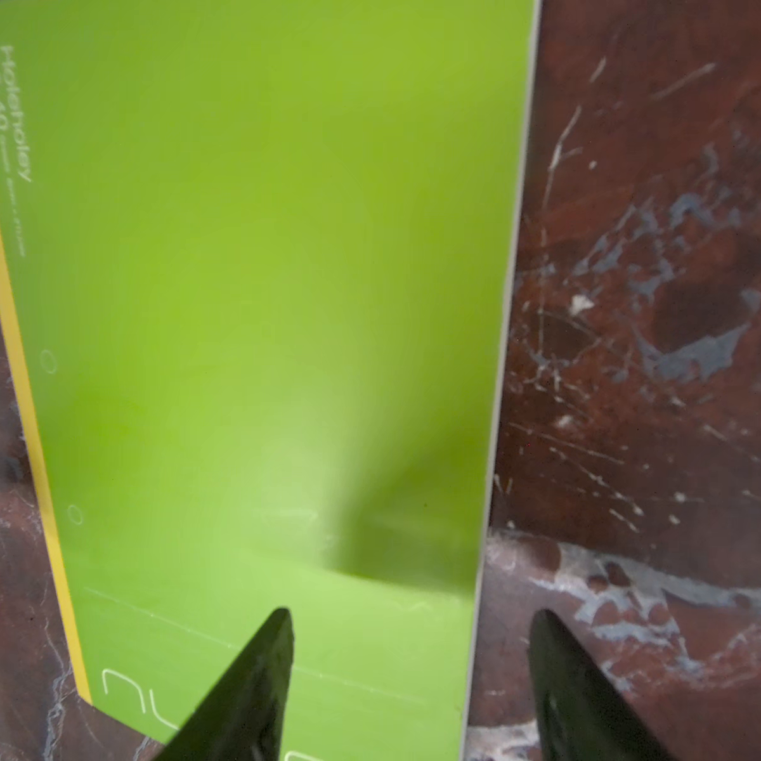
The side-to-side move that centers the gripper on the green notebook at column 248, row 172 is four centimetres left.
The fingertips would come level with the green notebook after a forward move of four centimetres.
On the wrist cam picture, the green notebook is away from where the fingers aim, vertically, by eight centimetres up.
